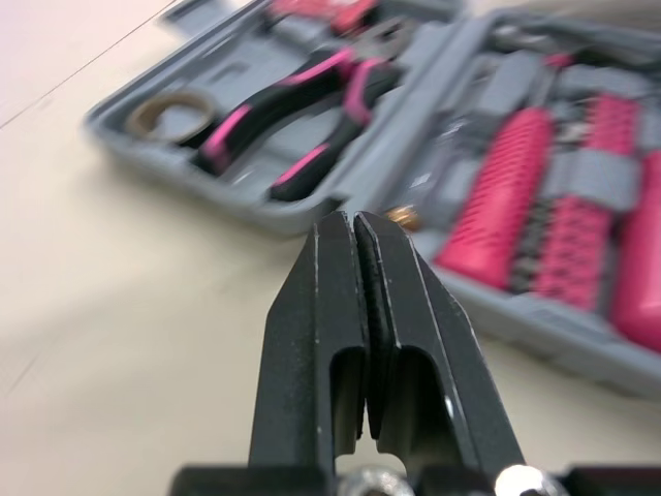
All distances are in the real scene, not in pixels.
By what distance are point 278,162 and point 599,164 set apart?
0.14m

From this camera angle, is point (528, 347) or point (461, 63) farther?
point (461, 63)

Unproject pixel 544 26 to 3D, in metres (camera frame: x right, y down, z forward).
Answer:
(0.116, -0.119, 0.214)

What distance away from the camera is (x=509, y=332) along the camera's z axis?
130mm

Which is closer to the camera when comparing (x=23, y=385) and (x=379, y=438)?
(x=379, y=438)

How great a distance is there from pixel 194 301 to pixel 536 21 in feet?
0.74

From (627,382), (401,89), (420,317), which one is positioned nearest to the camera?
(420,317)

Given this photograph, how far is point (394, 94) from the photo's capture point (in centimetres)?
19.4

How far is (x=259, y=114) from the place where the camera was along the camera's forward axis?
0.634 ft

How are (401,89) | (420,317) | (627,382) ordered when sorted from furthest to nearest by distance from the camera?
(401,89)
(627,382)
(420,317)

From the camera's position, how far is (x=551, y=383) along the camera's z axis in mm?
127

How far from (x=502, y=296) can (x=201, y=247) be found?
0.381 feet

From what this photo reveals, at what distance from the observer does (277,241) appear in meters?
0.17

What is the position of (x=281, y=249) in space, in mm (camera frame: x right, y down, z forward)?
(-20, 1, 164)

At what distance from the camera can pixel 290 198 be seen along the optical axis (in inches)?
6.24

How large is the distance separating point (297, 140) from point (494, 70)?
0.11 metres

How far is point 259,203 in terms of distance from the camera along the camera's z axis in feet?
0.51

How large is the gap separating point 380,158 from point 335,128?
0.03 metres

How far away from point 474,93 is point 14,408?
9.14 inches

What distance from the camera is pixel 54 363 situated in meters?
0.15

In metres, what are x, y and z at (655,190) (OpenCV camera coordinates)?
(0.127, -0.022, 0.155)

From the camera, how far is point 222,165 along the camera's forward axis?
7.16 inches

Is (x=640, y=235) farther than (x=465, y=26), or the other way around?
(x=465, y=26)
